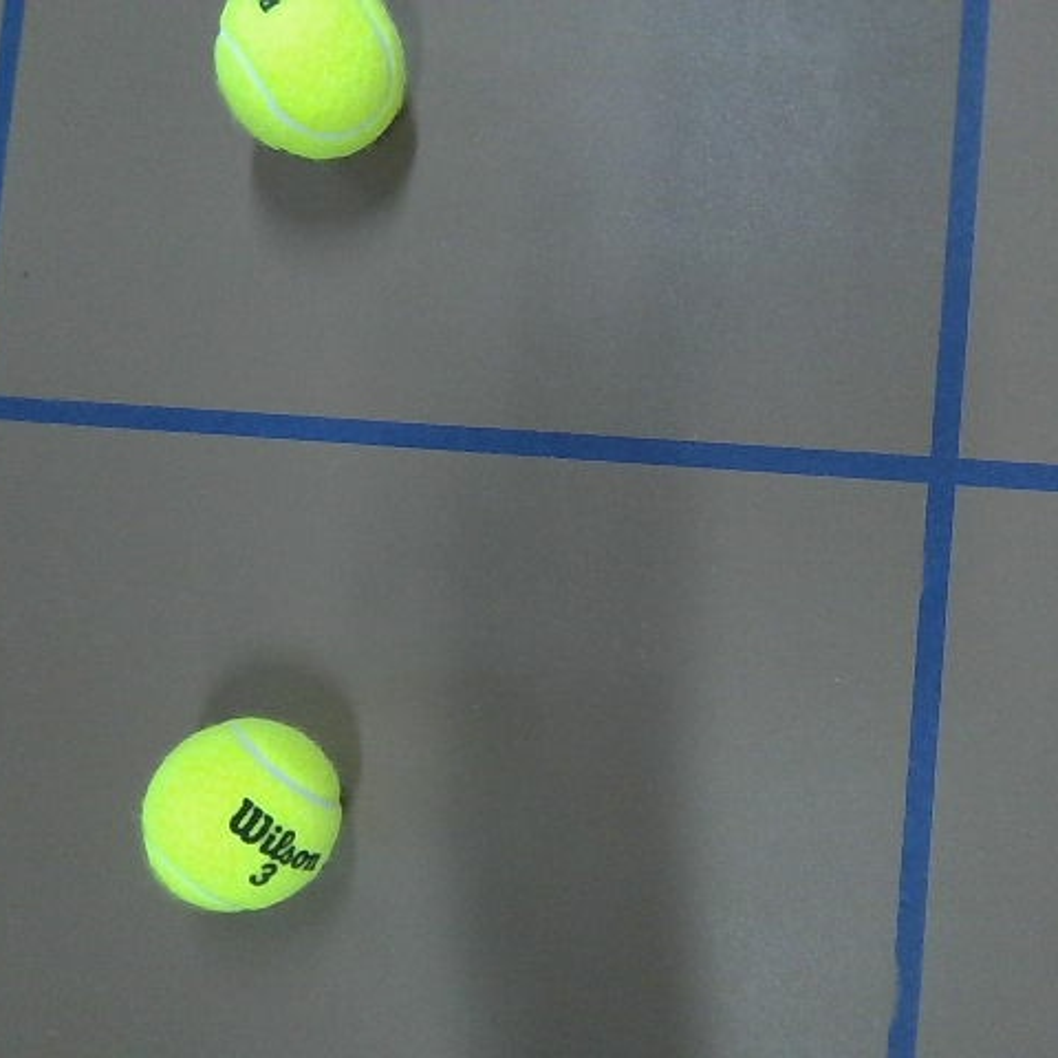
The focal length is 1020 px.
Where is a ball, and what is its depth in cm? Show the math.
Pixel: (241, 810)
Endpoints: (231, 718), (250, 909)
Span in the image = sqrt((250 - 231)^2 + (909 - 718)^2) = 192 px
True span ≈ 6.6 cm
Depth = focal length * true span / span in the image = 1020 * 6.6 / 192 = 35.1 cm
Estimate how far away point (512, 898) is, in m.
0.396
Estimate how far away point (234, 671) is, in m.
0.413
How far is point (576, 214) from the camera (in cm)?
40.5
